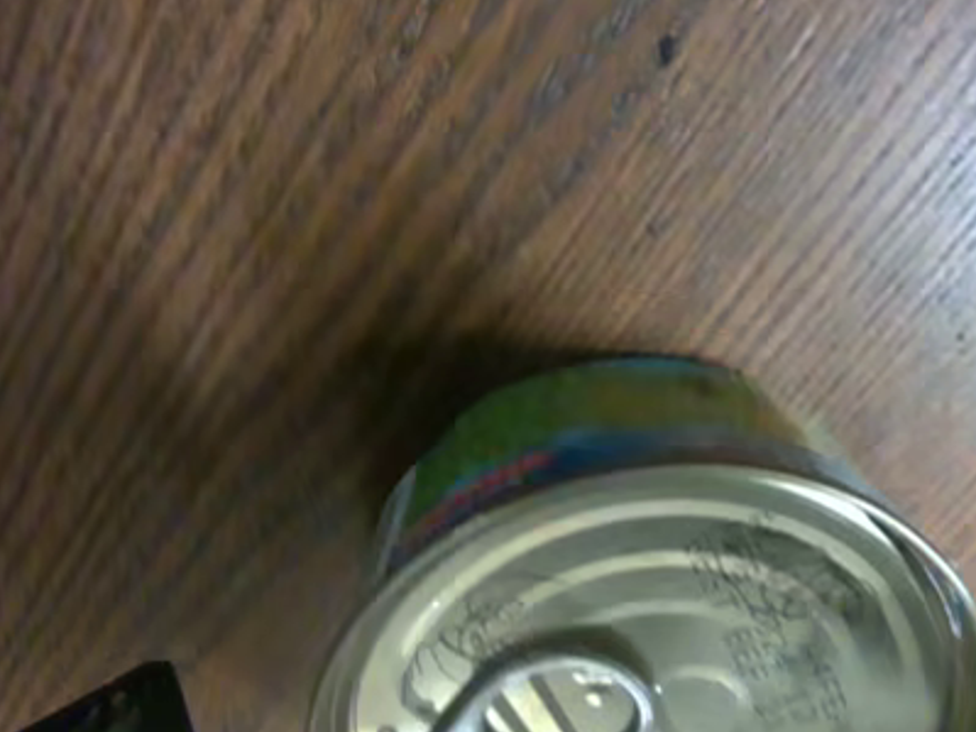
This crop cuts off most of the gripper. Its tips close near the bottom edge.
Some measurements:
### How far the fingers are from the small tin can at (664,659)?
Close to 13 mm.

